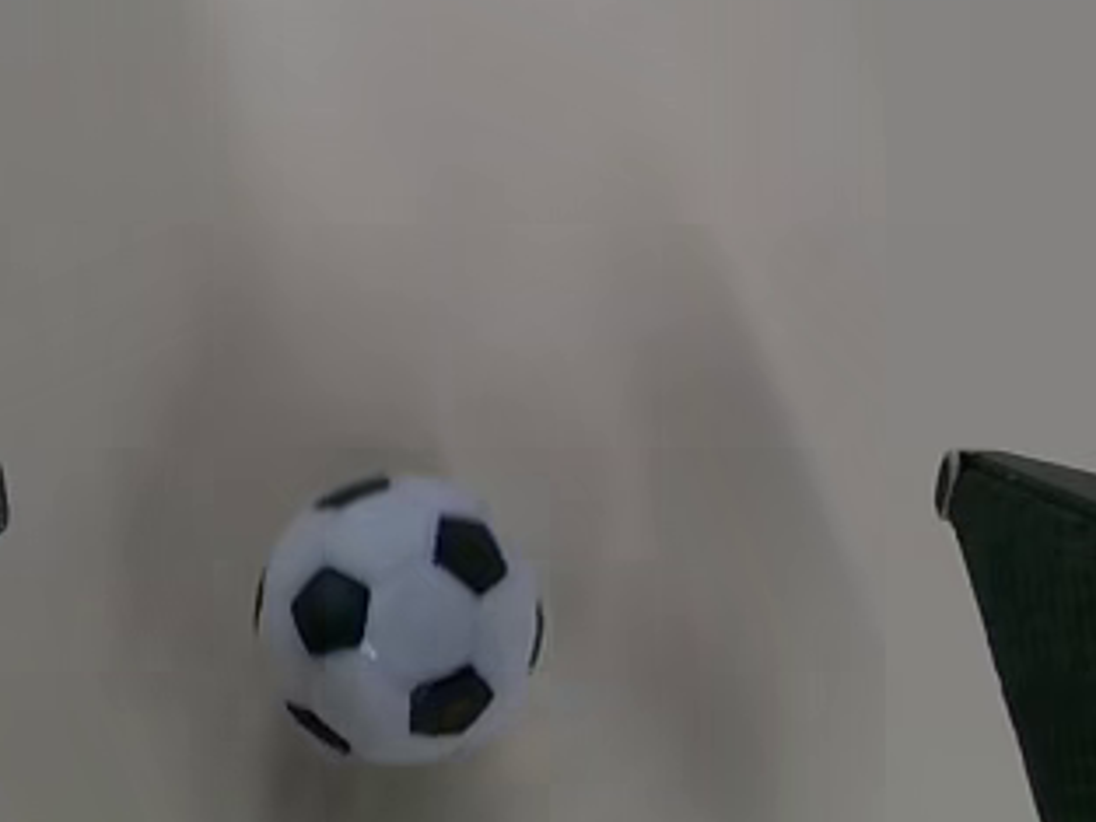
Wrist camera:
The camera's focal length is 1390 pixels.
- What's the range from the camera to the soccer ball in cm? Reply in plain English.
- Approximately 11.6 cm.
- How much jaw opening does the soccer ball require in cm? Reply in plain English.
- 2.4 cm or so.
